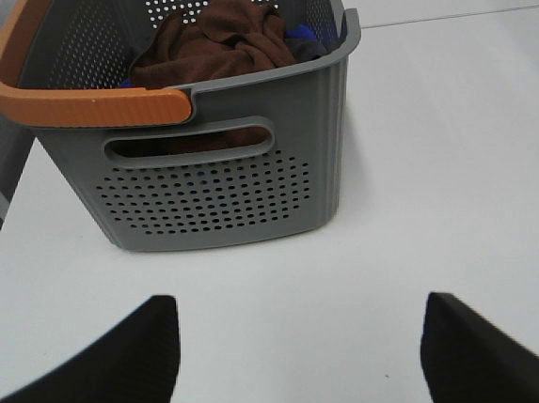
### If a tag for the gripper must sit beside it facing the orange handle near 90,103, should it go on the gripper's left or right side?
left

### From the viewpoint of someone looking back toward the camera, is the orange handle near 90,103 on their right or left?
right

